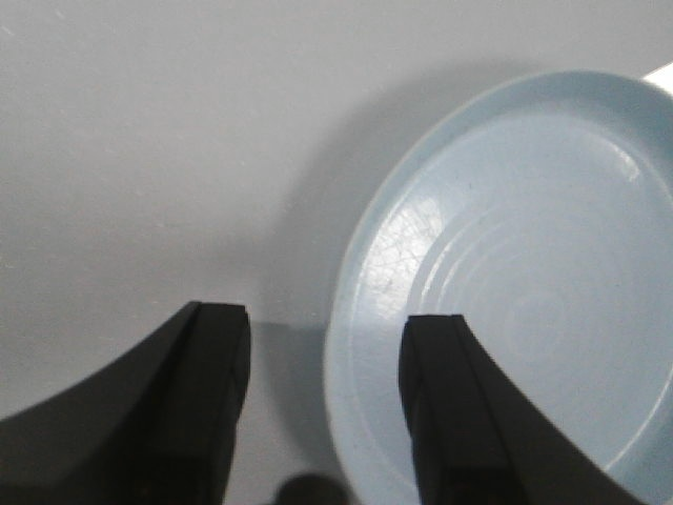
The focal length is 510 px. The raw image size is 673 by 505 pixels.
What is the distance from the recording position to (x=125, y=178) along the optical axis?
0.147 metres

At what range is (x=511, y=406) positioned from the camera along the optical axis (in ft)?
0.274

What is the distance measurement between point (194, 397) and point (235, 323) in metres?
0.024

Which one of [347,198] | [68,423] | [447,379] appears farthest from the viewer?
[347,198]

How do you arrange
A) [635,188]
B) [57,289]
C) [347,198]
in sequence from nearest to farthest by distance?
1. [57,289]
2. [347,198]
3. [635,188]

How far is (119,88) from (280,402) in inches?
4.28

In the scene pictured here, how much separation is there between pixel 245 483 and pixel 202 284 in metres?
0.070

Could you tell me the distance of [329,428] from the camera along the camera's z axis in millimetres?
178

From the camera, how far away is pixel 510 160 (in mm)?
185

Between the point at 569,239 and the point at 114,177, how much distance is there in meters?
0.162

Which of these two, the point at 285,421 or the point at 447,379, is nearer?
the point at 447,379

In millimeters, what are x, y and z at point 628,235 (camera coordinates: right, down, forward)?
(116, 2, 208)

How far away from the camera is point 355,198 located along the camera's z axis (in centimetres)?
16.8

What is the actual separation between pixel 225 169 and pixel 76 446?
101 mm

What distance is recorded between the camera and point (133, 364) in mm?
87

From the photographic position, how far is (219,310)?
112 millimetres

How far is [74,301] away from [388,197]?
0.326ft

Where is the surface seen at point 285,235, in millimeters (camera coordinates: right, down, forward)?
(-17, 2, 164)

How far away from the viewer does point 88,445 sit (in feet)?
0.215

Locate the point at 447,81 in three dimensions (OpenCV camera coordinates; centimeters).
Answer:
(3.7, -4.9, 17.3)

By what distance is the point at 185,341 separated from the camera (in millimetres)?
100

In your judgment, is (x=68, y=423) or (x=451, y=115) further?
(x=451, y=115)

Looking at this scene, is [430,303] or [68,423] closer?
[68,423]
